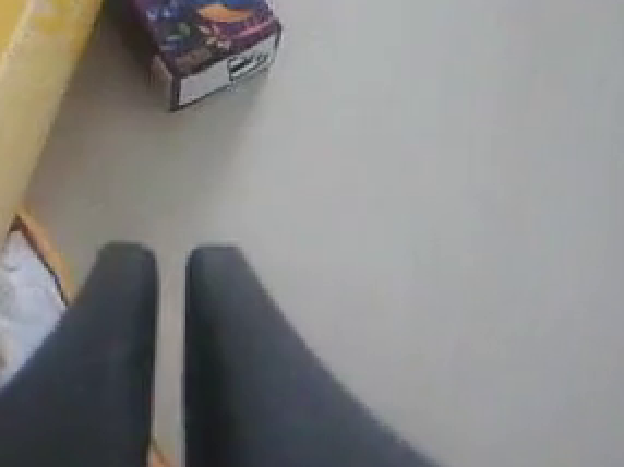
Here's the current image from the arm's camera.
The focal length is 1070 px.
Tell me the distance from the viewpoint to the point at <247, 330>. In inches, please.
Somewhere near 3.7 inches.
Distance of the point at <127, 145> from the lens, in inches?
Looks like 16.0 inches.
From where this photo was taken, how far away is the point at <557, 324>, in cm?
Its depth is about 41.6 centimetres.
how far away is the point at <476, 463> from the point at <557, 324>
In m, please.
Somewhere around 0.060 metres.
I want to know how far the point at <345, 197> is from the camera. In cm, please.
Maybe 41.7 centimetres.
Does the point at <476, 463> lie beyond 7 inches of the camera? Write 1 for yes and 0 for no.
1
